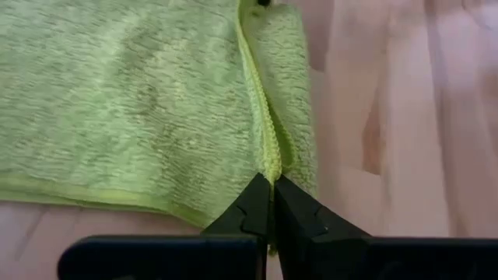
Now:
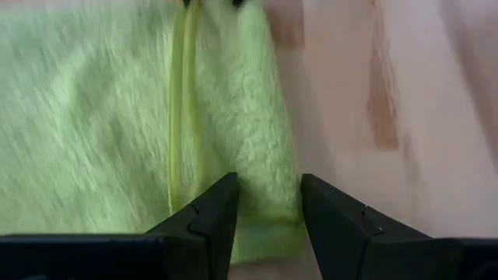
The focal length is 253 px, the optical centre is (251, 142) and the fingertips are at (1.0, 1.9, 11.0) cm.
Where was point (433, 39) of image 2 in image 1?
[424, 90]
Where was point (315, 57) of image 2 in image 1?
[332, 81]
